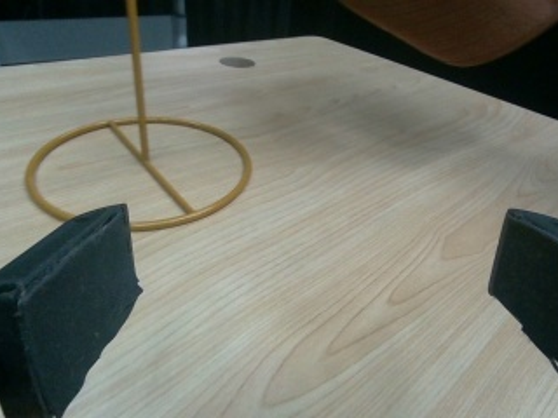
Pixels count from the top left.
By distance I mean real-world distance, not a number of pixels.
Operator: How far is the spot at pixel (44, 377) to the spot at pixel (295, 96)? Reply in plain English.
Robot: Straight-line distance, the spot at pixel (44, 377) to the spot at pixel (295, 96): 0.428 m.
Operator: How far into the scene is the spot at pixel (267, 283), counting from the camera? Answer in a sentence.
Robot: The range from the camera to the spot at pixel (267, 283) is 0.210 m.
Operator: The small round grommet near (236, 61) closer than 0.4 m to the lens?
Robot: No.
